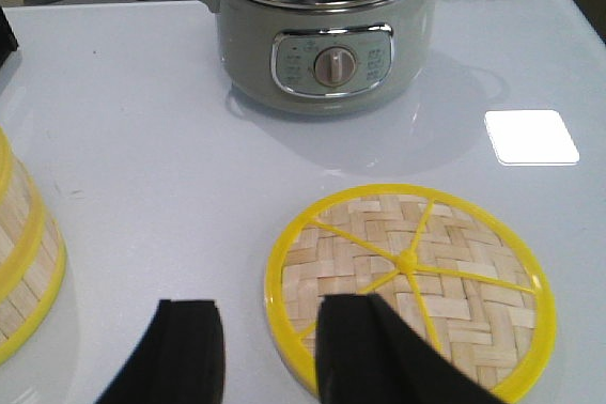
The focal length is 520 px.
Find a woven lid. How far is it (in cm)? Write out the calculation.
Pixel: (460, 277)
Edge pixels: (266, 283), (552, 298)
Size in the image = √((552 - 266)² + (298 - 283)²) = 286 px
Physical size ≈ 21.8 cm
Depth = focal length · physical size / size in the image = 520 · 21.8 / 286 = 39.6 cm
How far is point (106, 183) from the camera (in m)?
0.542
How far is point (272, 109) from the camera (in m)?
0.610
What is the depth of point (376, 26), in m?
0.497
